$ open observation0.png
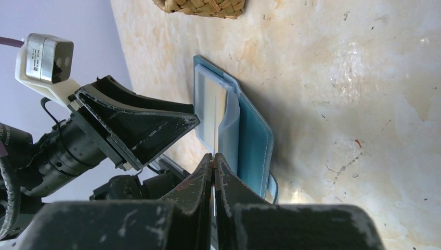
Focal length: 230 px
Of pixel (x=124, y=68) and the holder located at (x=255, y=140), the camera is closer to the holder located at (x=255, y=140).
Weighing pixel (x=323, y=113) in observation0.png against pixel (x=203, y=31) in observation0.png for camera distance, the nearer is pixel (x=323, y=113) in observation0.png.
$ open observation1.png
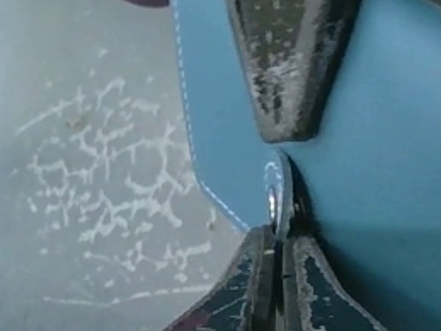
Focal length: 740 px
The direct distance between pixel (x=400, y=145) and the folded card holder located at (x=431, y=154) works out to 0.7cm.
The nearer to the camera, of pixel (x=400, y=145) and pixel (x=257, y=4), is pixel (x=400, y=145).
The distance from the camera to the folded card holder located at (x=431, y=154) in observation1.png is 10.0cm.
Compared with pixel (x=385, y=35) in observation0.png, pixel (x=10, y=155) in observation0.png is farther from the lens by 11.1cm.
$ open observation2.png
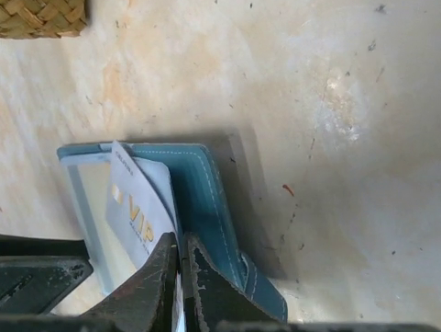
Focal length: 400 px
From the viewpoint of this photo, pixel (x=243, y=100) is 13.9cm away.
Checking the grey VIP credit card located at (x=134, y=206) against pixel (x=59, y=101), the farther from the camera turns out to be pixel (x=59, y=101).
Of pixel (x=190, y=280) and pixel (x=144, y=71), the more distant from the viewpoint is pixel (x=144, y=71).
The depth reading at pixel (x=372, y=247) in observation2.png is 12.1cm.
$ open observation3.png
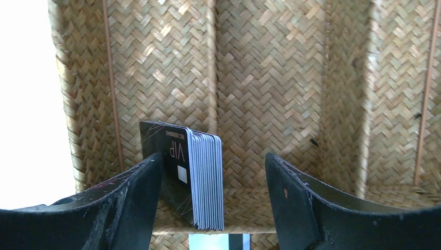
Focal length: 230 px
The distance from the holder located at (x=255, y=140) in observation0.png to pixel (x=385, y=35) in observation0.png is 11.1cm.
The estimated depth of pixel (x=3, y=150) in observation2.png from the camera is 35.4cm.
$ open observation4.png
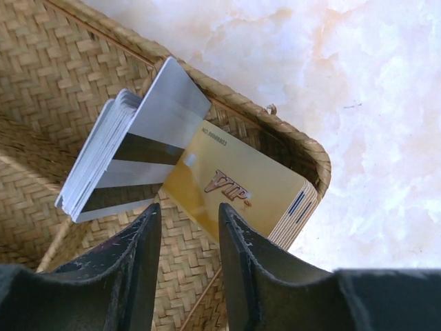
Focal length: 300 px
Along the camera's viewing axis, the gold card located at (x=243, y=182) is 16.6cm out.
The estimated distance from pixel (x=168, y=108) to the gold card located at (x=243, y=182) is 5.7cm.
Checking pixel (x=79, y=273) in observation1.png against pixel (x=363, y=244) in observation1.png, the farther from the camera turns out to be pixel (x=79, y=273) in observation1.png.
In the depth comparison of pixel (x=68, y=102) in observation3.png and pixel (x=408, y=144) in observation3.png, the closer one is pixel (x=68, y=102) in observation3.png.
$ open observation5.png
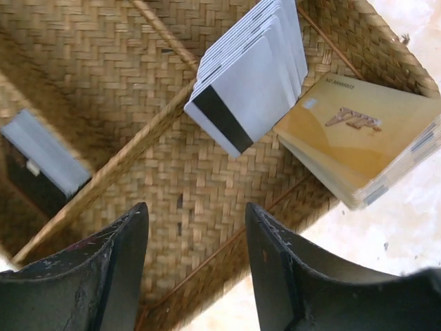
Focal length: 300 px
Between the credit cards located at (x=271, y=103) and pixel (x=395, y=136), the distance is 7.2cm.
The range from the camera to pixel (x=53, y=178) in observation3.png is 19.7cm.
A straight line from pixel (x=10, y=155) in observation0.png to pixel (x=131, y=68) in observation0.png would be 42.3cm long.
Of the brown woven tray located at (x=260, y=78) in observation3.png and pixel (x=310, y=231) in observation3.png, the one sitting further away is the brown woven tray located at (x=260, y=78) in observation3.png.
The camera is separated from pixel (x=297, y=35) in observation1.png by 11.8cm.
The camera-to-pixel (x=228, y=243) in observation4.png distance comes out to 10.5cm.
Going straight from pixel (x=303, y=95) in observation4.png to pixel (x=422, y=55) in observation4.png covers 8.3cm.
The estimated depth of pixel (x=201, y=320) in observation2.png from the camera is 7.1cm.
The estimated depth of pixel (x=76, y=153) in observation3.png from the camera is 13.1cm.
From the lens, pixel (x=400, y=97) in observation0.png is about 10.3cm away.
